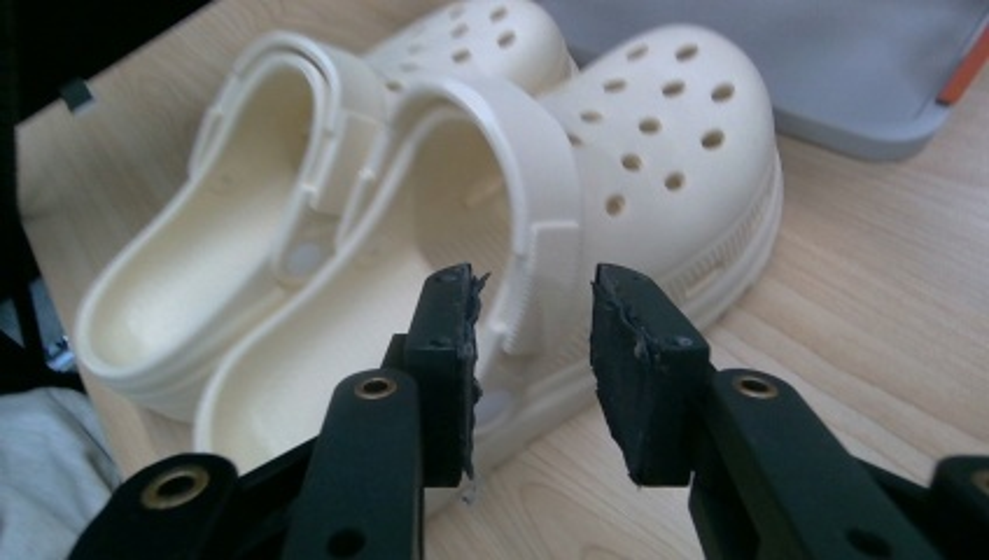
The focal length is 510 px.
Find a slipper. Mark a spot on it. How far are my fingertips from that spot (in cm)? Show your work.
Where the fingertips would meet: at (533, 309), depth ≈ 11.2 cm
Slipper: at (619, 171), depth ≈ 17.0 cm
Ahead = object depth - fingertip depth = 17.0 - 11.2 = 5.8 cm
Right of the fingertips ≈ 3.3 cm
Down from the fingertips ≈ -4.3 cm
Distance = √(ahead² + right² + down²) = √(5.8² + 3.3² + (-4.3)²) = 7.9 cm
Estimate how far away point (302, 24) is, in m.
0.405
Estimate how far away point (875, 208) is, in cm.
21.6
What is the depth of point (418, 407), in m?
0.067
